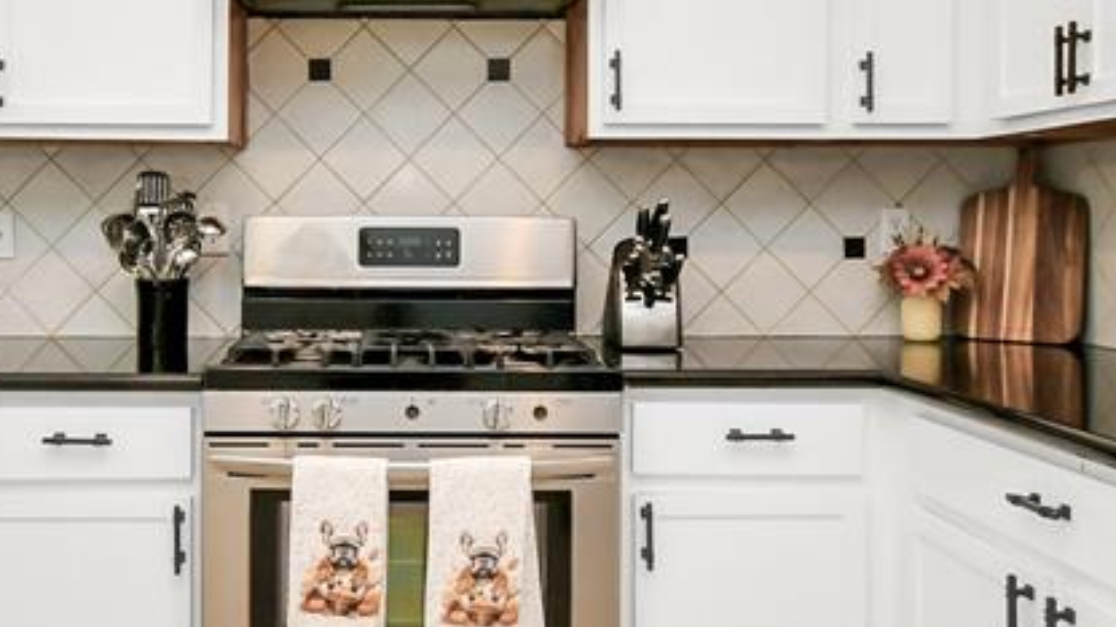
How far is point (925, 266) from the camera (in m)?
2.654
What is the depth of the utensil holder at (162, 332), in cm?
254.7
